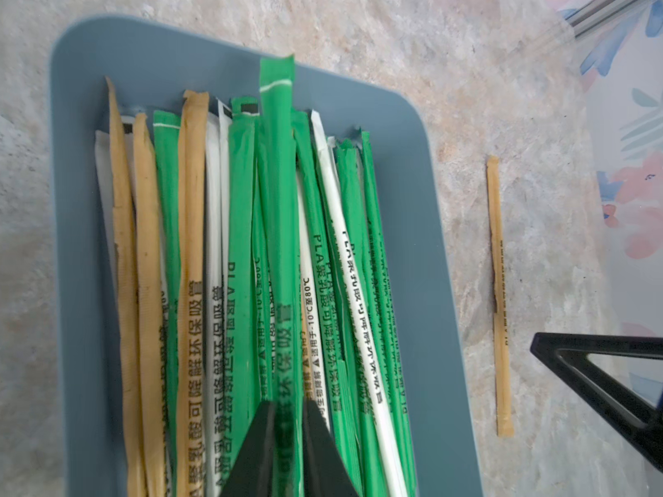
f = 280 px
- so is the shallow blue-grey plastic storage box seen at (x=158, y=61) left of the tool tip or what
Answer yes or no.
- yes
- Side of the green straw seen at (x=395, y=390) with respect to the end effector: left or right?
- right
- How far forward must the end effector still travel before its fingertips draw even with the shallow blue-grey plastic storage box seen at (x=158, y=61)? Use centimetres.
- 7.7 cm
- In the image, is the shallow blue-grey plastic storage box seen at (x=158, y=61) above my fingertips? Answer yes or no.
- yes
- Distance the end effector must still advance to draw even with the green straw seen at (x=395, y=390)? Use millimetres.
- 51 mm
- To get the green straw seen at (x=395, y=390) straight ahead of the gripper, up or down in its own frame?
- down
